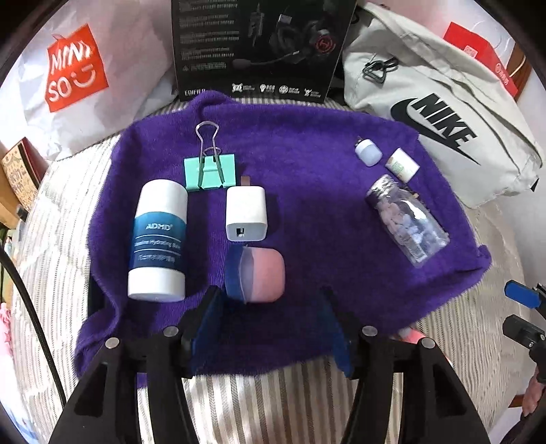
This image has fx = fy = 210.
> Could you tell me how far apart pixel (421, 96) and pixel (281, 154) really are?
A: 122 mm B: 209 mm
B
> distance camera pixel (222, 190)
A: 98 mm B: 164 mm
B
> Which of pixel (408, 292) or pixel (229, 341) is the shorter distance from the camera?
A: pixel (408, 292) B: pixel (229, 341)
B
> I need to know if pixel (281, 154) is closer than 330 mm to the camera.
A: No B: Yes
B
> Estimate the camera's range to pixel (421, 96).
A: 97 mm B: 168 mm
B
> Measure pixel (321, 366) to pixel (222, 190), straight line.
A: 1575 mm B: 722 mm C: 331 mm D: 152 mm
D
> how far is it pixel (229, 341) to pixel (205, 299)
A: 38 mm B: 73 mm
A
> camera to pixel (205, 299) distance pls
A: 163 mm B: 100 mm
B
